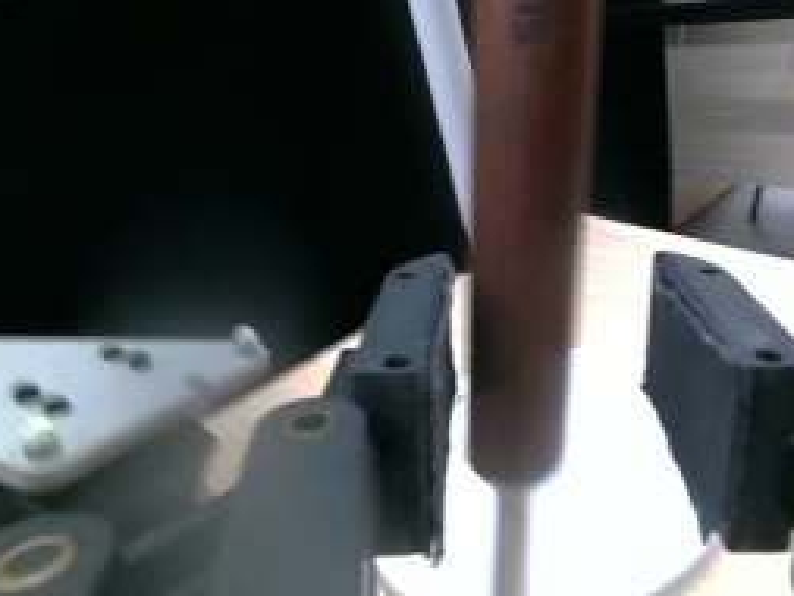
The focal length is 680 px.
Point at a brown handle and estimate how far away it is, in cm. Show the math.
Pixel: (535, 177)
Opposite edges: (475, 186), (585, 191)
Apparent span = √((585 − 475)² + (191 − 186)²) = 110 px
Real span ≈ 1.5 cm
Depth = focal length × real span / apparent span = 680 × 1.5 / 110 = 9.3 cm
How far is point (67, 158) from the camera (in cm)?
68.8
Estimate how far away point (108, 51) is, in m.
0.69
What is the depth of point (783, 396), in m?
0.08
